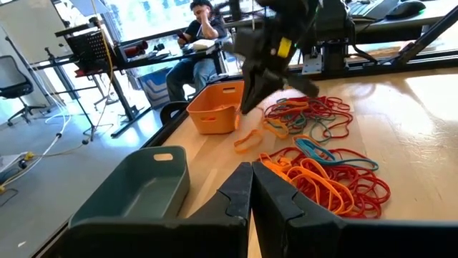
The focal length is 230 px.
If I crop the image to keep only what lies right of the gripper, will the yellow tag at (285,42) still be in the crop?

Yes

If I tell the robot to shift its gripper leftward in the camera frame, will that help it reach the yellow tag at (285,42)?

No

